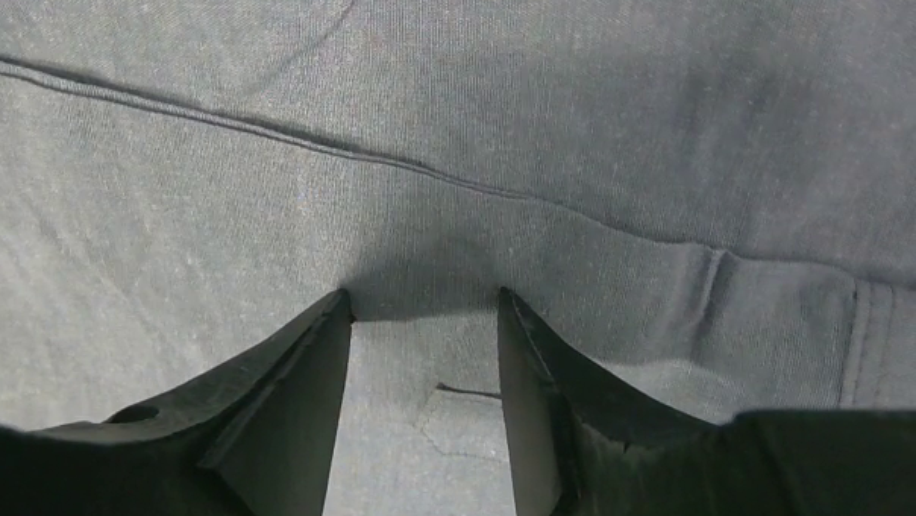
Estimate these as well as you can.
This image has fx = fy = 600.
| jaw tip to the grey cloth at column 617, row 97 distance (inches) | 2.7 |
